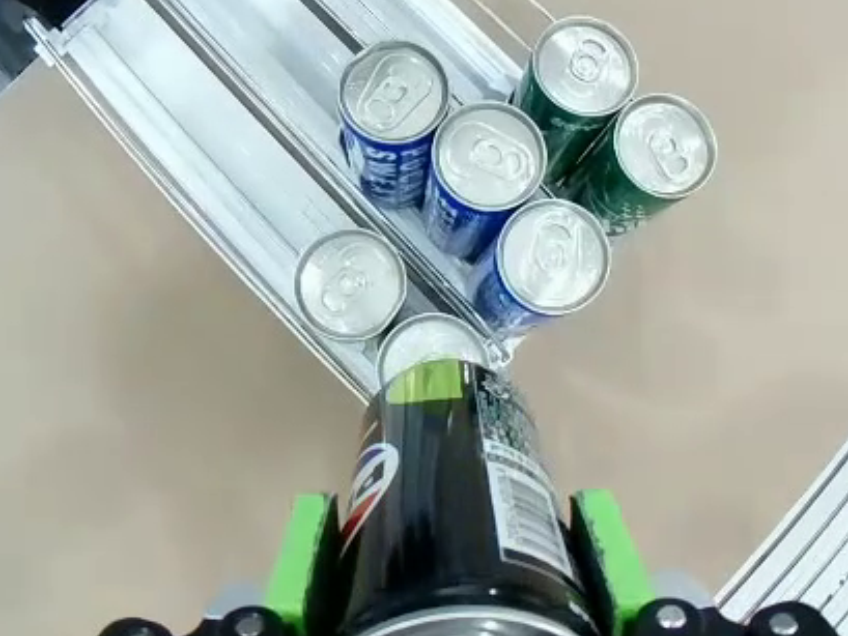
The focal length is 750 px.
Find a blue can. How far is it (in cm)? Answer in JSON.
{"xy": [394, 83], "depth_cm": 33.0}
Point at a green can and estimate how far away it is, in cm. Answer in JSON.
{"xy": [583, 71], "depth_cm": 33.8}
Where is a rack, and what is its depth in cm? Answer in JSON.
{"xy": [210, 56], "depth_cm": 46.1}
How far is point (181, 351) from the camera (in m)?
0.444
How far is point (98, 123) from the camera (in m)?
0.454
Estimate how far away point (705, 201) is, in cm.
48.6
